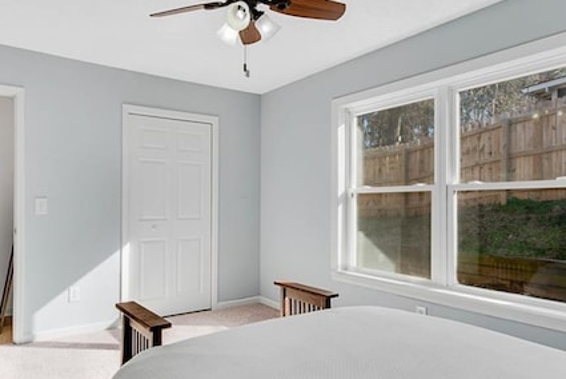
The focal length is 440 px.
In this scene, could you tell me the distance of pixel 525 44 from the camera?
268 centimetres

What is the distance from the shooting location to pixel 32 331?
3.44m

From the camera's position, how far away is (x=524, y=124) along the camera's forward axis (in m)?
2.84

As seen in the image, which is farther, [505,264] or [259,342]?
[505,264]

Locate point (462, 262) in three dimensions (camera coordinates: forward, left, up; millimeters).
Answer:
(3146, -1237, -503)

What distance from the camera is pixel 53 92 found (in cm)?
357

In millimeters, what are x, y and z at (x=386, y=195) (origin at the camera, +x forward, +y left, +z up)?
(3712, -852, -49)

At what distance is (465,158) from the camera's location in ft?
10.3

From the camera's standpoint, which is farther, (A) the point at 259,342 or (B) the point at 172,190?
(B) the point at 172,190

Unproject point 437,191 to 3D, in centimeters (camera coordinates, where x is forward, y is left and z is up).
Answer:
(324, -110, -1)

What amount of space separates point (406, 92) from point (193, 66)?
186cm

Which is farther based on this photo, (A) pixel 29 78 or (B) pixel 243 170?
(B) pixel 243 170

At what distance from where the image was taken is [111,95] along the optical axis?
12.8 ft

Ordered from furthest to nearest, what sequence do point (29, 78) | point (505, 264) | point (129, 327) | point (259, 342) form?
point (29, 78), point (505, 264), point (129, 327), point (259, 342)

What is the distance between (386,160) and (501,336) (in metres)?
2.11

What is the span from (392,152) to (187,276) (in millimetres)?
2368

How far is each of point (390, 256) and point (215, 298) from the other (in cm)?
196

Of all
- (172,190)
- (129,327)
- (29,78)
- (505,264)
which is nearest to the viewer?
(129,327)

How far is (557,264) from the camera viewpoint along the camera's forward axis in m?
2.65

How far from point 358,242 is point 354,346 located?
240cm

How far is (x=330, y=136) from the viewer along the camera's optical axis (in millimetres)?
4034

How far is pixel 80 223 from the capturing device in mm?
3720

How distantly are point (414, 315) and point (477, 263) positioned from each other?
1219 millimetres
